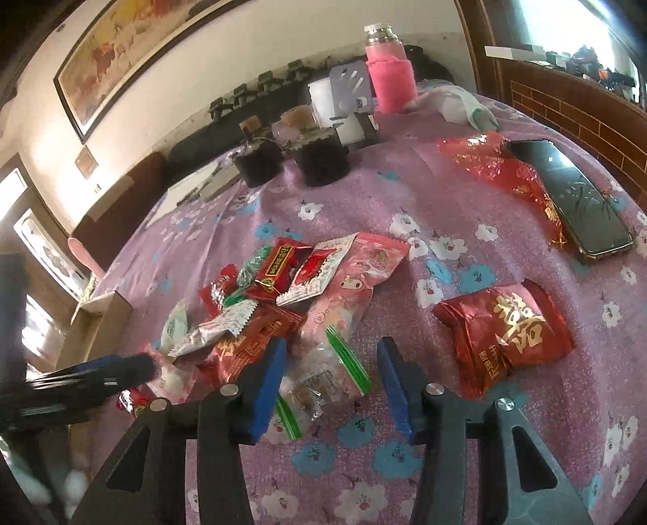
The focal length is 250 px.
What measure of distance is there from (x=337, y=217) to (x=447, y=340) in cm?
14.3

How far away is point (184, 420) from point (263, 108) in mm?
1521

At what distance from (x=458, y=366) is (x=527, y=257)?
91 millimetres

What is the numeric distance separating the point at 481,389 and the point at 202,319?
0.683 ft

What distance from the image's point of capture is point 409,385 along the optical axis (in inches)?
3.08

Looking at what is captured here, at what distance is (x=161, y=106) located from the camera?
1158 millimetres

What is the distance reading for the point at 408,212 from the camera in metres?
0.184

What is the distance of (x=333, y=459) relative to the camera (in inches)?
3.89

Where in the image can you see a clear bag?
(324, 380)

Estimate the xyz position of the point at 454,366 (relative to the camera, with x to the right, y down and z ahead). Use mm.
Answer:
(59, 43, 103)

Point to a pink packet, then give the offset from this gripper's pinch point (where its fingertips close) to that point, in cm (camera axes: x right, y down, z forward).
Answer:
(356,291), offset (1.4, -2.9, 1.1)

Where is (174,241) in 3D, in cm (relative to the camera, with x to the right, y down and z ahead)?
(-24.0, -5.5, 32.9)

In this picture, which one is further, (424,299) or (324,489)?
(424,299)

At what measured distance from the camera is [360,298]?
0.455 ft

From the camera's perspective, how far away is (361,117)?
0.919 ft

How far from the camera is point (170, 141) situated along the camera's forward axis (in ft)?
4.527

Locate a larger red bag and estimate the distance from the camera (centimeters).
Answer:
(506, 335), 8.9 centimeters

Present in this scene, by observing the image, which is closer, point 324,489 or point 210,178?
point 324,489

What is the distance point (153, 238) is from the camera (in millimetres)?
398

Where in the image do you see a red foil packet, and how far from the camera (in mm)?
(251,343), 139 mm

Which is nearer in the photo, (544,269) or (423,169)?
(544,269)
